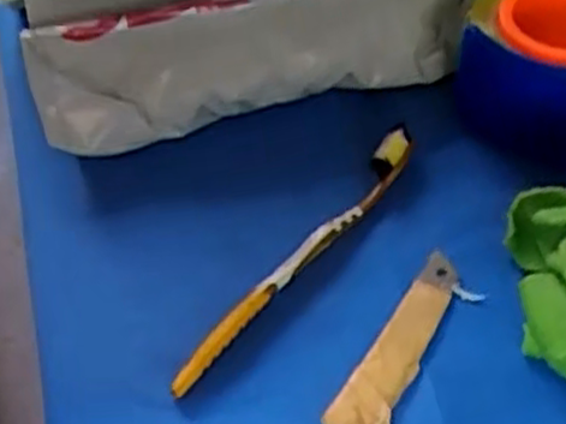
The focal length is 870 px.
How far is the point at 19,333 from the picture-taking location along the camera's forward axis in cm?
121.2

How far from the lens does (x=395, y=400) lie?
378 millimetres

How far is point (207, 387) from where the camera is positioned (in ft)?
1.25

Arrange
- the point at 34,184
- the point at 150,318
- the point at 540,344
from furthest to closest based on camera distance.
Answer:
the point at 34,184
the point at 150,318
the point at 540,344

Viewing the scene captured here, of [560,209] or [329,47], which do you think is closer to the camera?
[560,209]

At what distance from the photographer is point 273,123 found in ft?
1.62

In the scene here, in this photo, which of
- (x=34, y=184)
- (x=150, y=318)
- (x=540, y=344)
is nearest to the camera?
(x=540, y=344)

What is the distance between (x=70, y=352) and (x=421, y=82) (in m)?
0.25

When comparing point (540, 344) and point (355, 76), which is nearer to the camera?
point (540, 344)

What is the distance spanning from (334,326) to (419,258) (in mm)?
57

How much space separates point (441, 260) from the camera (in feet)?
1.39

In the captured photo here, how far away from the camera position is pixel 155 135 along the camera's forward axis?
48.0 centimetres

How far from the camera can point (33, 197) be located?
0.46m

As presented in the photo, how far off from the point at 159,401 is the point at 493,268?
17.0 cm

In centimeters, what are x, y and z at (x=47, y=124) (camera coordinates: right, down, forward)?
(-12.3, -4.6, 45.8)

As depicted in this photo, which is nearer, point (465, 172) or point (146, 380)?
point (146, 380)

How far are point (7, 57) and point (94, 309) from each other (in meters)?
0.18

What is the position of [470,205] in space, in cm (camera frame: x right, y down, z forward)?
(9.7, -0.3, 44.9)

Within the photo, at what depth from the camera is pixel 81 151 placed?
47.0cm

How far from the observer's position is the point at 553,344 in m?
0.37

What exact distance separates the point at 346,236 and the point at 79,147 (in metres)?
0.15

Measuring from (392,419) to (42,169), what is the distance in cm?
22.6

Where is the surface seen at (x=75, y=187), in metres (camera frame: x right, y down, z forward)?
(-0.110, -0.013, 0.463)
